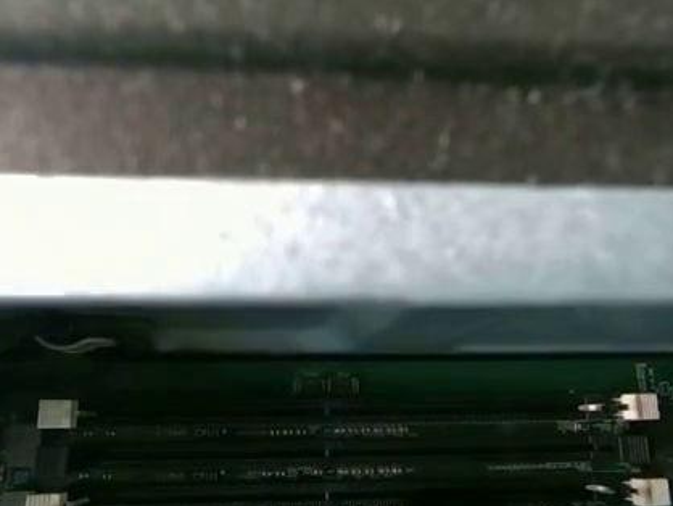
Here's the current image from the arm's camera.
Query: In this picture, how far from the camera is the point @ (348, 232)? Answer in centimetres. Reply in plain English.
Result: About 2.7 cm.
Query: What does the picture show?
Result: A close-up of a green circuit board with dark slots and white end clips, below a blurry bright metal strip and a brown speckled surface.
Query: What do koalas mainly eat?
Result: Eucalyptus leaves
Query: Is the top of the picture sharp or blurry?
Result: It is blurry.
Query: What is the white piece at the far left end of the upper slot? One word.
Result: Clip
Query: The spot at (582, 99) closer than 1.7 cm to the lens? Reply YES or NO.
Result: NO
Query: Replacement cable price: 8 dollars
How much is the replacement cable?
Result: The replacement cable costs 8 dollars.
